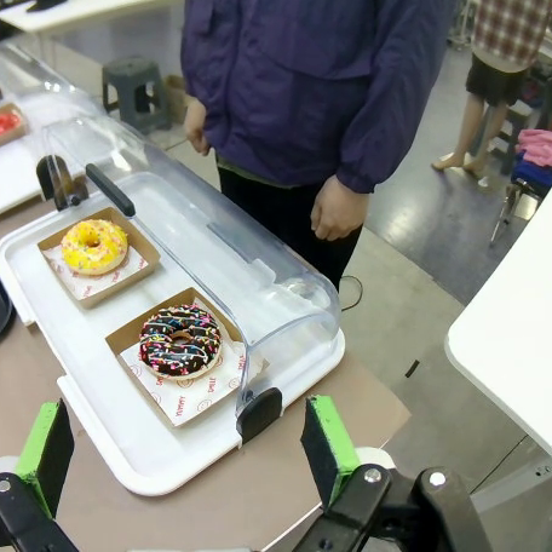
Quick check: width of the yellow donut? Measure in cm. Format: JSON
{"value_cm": 9.3}

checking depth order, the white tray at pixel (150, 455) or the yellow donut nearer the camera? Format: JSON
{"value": "white tray"}

